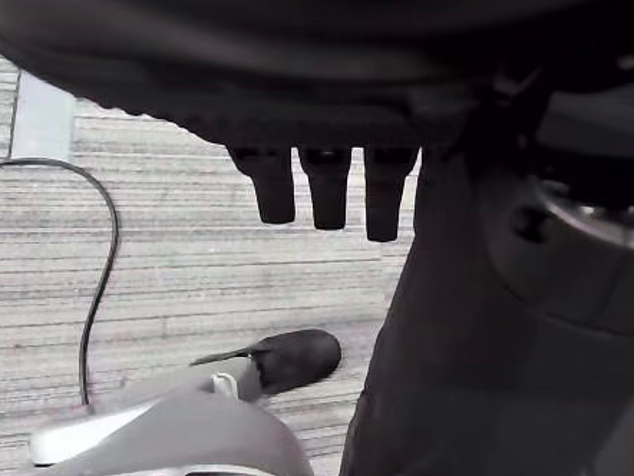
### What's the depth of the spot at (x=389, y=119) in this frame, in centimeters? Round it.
Approximately 6 cm.

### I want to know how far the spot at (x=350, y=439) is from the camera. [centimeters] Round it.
Looks like 11 cm.

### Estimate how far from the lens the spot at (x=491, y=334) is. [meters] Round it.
It's roughly 0.06 m from the lens.

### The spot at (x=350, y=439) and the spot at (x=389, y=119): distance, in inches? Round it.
3 in

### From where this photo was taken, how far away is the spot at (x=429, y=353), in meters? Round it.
Looks like 0.07 m.

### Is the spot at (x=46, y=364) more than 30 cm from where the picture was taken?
yes

